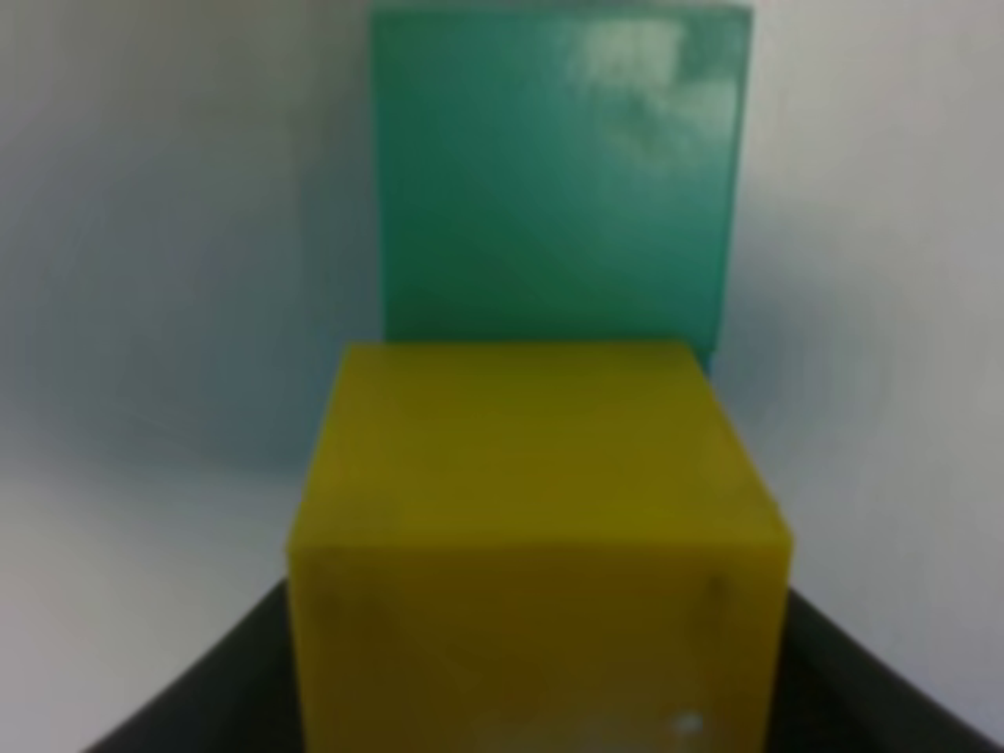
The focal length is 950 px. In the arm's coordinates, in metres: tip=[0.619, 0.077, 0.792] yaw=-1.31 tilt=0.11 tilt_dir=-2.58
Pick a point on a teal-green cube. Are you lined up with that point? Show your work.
Teal-green cube: pixel (559, 145)
Where the gripper would land: (517, 409)
Gap right in the picture: about 0.003 m
Gap up in the picture: about 0.055 m
Picture right, in the arm's axes = (cos(yaw), sin(yaw)) = (cos(-1.31), sin(-1.31)) = (0.258, -0.966)
Picture up, in the arm's axes = (-sin(yaw), cos(yaw)) = (0.966, 0.258)
Move = gap right * picture right + gap up * picture up = 0.003 * (0.258, -0.966) + 0.055 * (0.966, 0.258) = (0.054, 0.011) m
New position = tip + move = (0.619, 0.077) + (0.054, 0.011) = (0.673, 0.088) m
Distance to move = sqrt(0.054^2 + 0.011^2) = 0.055 m
Lined up (within 0.02 m)? 0.055 >= 0.02, so no
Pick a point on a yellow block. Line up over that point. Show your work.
Yellow block: pixel (542, 542)
Where the gripper would land: (517, 409)
Gap right in the picture: about -0.002 m
Gap up in the picture: about 0.028 m (measured in the arm's xy plane; from this camera angle, the point appears below the landing spot)
Picture right, in the arm's axes = (cos(yaw), sin(yaw)) = (cos(-1.31), sin(-1.31)) = (0.258, -0.966)
Picture up, in the arm's axes = (-sin(yaw), cos(yaw)) = (0.966, 0.258)
Move = gap right * picture right + gap up * picture up = -0.002 * (0.258, -0.966) + 0.028 * (0.966, 0.258) = (0.027, 0.009) m
New position = tip + move = (0.619, 0.077) + (0.027, 0.009) = (0.646, 0.086) m
Distance to move = sqrt(0.027^2 + 0.009^2) = 0.028 m
Lined up to begin with (within 0.02 m)? 0.028 >= 0.02, so no
